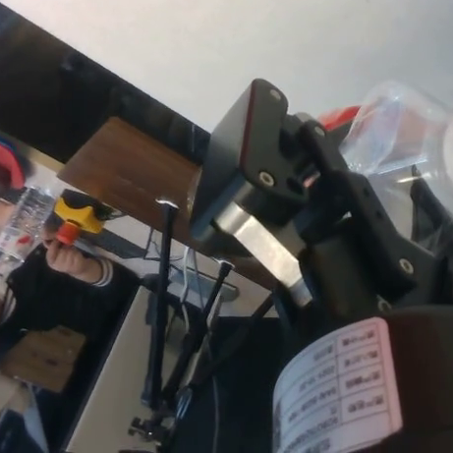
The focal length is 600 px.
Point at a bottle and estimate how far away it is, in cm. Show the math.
Position in the image: (13, 246)
Opposite edges: (3, 230), (33, 247)
Span in the image = sqrt((33 - 3)^2 + (247 - 230)^2) = 34 px
True span: about 7.2 cm
Distance = focal length * true span / span in the image = 600 * 7.2 / 34 = 127.1 cm
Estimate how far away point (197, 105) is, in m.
0.61
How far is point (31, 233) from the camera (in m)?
1.32
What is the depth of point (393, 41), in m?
0.43
